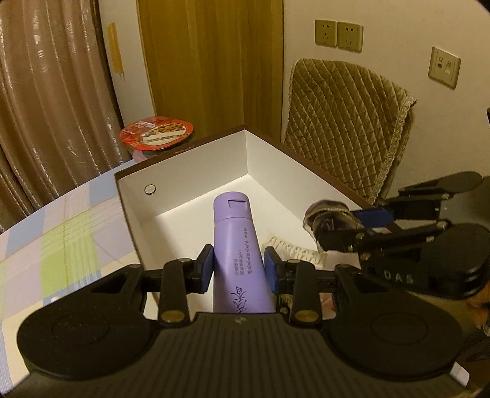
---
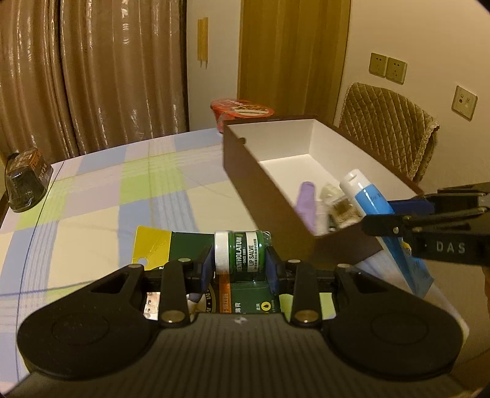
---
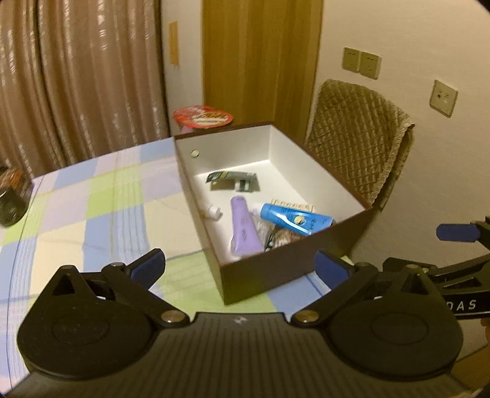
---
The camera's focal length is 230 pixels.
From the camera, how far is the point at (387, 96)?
58.7 cm.

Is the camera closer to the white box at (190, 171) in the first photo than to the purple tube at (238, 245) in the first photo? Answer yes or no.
No.

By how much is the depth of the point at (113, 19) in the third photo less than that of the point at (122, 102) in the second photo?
36.0 cm.

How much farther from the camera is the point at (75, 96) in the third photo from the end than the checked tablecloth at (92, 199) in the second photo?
51.5 cm.

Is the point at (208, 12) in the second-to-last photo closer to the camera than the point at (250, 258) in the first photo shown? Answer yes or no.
No.

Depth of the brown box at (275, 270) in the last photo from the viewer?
28.3 cm.

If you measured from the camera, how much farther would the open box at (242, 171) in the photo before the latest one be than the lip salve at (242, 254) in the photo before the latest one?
26.0 cm.

